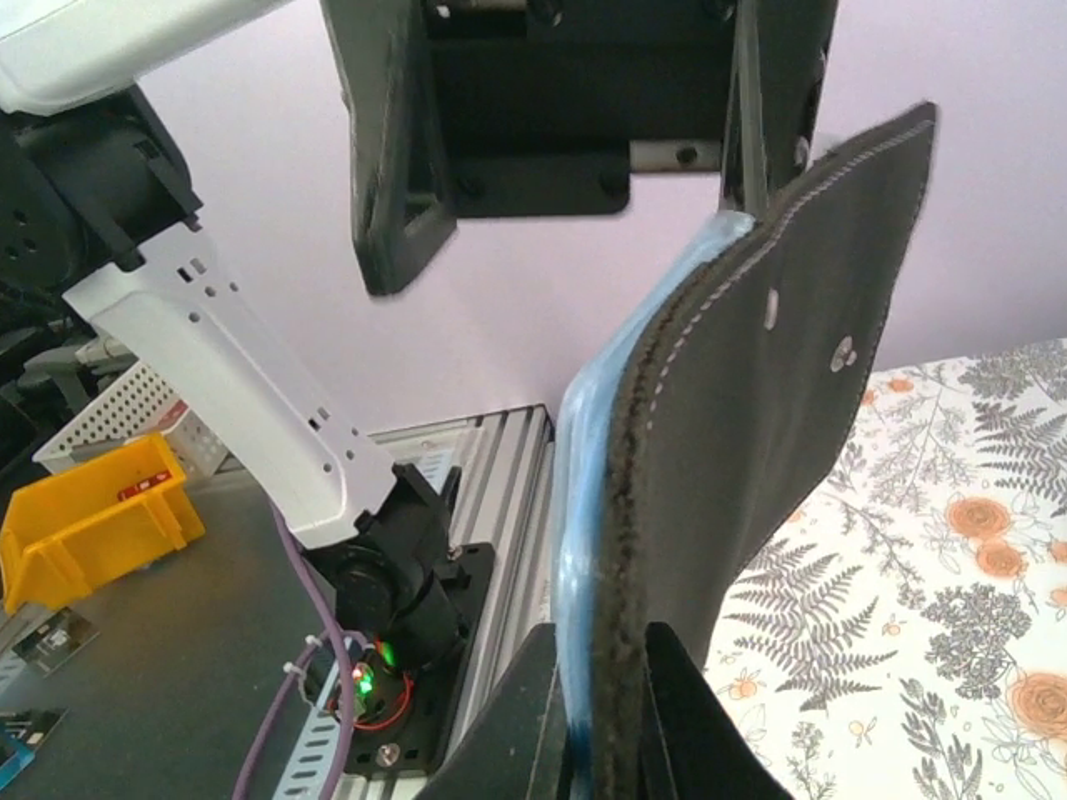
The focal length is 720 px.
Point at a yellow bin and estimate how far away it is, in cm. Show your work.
Position in the image: (94, 519)
Opposite edges: (0, 566), (184, 487)
Apparent size = √((184 − 0)² + (566 − 487)²) = 200 px
Real size ≈ 18.7 cm
Distance from the camera = focal length × real size ÷ apparent size = 720 × 18.7 ÷ 200 = 67.3 cm
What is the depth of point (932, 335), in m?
0.70
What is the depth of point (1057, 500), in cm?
49.9
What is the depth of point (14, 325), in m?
2.65
